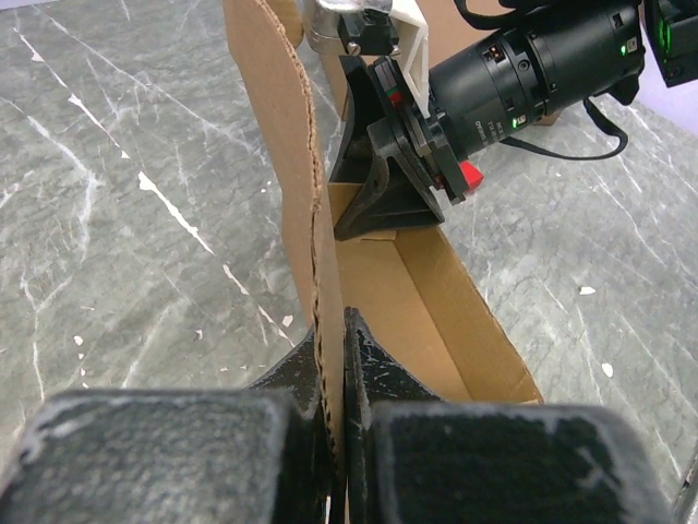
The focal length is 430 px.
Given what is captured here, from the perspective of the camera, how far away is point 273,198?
0.355 metres

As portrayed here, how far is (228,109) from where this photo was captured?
16.08 inches

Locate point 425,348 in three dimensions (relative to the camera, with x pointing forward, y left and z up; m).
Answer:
(0.283, -0.052, -0.056)

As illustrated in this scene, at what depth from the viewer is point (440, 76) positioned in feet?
0.770

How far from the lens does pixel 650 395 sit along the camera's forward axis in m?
0.316

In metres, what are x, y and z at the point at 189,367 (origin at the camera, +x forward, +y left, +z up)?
(0.264, 0.098, -0.064)

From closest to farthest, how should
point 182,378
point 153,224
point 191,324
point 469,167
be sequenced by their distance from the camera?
point 182,378
point 191,324
point 153,224
point 469,167

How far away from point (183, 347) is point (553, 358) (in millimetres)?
264

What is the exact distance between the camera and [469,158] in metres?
0.436

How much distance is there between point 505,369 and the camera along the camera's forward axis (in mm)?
241

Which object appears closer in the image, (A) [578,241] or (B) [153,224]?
(B) [153,224]

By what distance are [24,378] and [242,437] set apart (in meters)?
0.280

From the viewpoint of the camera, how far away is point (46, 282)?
277 millimetres

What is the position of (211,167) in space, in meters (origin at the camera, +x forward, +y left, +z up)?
(0.361, 0.116, 0.082)

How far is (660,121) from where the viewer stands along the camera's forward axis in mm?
563

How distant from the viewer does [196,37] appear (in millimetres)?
466

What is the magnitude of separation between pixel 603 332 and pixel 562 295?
0.138 ft

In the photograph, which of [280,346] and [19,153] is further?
[19,153]

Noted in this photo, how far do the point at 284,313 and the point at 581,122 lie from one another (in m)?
0.452

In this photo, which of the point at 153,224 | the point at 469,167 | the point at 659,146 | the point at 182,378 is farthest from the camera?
the point at 659,146

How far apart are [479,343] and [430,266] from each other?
68mm

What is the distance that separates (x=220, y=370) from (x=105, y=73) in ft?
1.057
